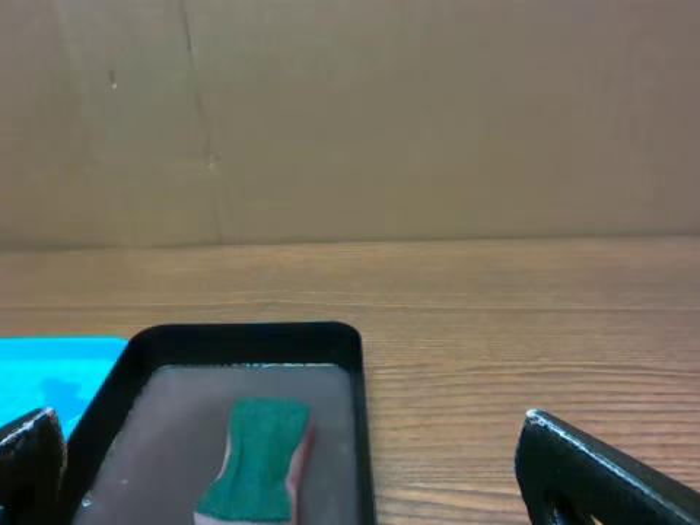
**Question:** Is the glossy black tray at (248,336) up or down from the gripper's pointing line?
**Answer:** down

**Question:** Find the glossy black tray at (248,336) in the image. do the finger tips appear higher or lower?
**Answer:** lower

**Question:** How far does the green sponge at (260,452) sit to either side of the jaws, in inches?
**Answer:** 0.7 in left

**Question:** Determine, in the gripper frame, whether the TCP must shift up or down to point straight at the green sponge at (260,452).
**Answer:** down

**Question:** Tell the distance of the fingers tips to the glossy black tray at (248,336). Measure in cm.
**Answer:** 30.3 cm

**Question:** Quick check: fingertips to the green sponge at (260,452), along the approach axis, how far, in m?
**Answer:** 0.142 m

